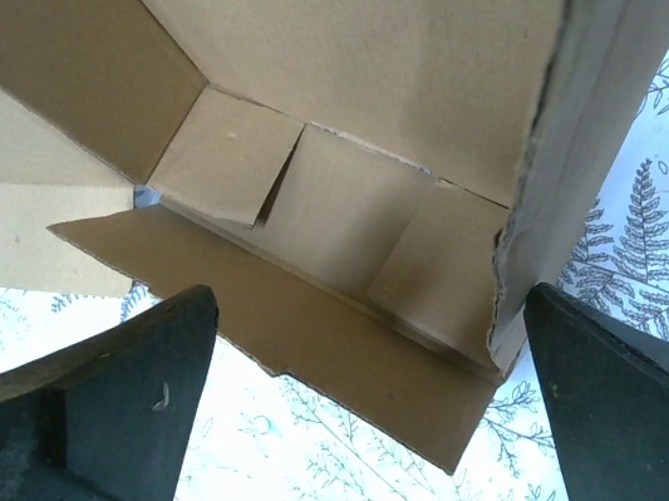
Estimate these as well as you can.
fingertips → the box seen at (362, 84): 2.9 inches
